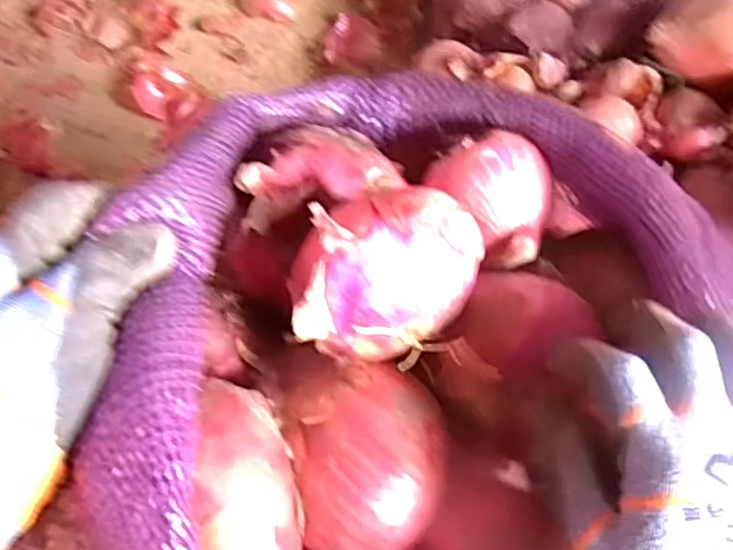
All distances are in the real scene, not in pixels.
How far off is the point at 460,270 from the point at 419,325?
0.030 metres

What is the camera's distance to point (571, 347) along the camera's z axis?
277 millimetres

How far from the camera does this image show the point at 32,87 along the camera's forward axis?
78.4 centimetres

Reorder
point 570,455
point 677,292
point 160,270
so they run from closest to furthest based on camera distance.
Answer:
point 570,455
point 160,270
point 677,292

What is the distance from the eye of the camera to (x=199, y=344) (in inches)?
10.13

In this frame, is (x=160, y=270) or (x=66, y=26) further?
(x=66, y=26)

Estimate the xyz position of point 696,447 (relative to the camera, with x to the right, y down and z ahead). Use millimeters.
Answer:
(113, 59, 225)

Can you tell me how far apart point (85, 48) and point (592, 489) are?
2.621ft

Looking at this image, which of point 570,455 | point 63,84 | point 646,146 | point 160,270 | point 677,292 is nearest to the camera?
point 570,455

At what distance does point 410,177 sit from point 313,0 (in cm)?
58.2

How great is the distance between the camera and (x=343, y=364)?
29.8cm

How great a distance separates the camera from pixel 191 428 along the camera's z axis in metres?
0.240

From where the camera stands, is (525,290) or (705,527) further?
(525,290)

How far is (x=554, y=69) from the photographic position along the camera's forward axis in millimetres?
667

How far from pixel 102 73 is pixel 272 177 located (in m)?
0.587

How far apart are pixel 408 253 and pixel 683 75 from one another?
1.604ft

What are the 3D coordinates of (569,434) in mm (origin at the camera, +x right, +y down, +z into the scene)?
(78, 61, 253)

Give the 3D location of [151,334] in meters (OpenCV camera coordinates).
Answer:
(-0.079, 0.022, 0.245)

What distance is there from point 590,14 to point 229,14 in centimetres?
45.0

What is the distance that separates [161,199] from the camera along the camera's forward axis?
0.273 meters

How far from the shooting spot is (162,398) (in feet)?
0.774

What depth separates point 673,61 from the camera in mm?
623

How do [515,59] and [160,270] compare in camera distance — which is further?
[515,59]
